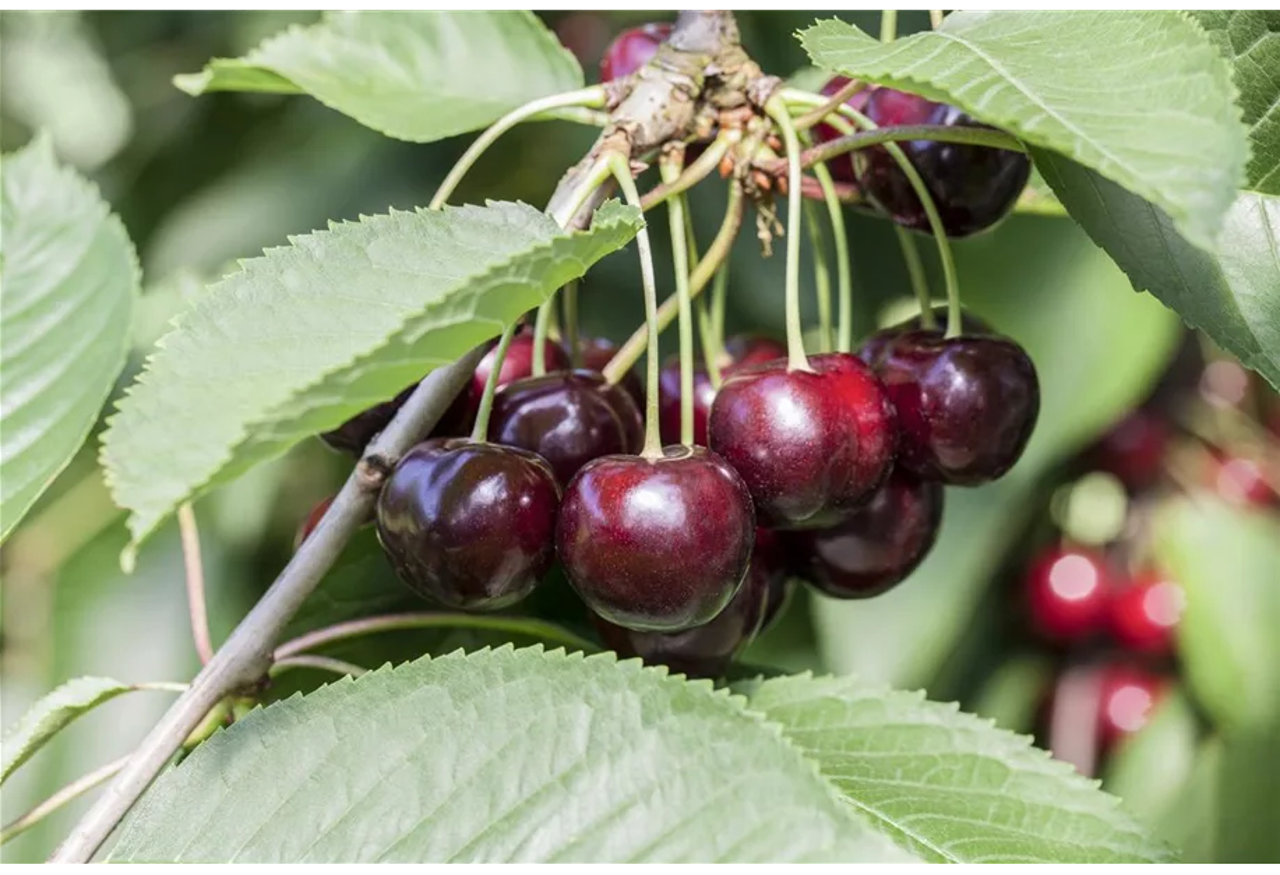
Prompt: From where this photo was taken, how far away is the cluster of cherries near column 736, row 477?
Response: 0.249 m

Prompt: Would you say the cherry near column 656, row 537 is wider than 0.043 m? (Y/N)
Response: N

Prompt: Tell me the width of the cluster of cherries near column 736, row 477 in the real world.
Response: 0.089 m

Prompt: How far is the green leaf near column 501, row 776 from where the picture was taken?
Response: 0.229 m

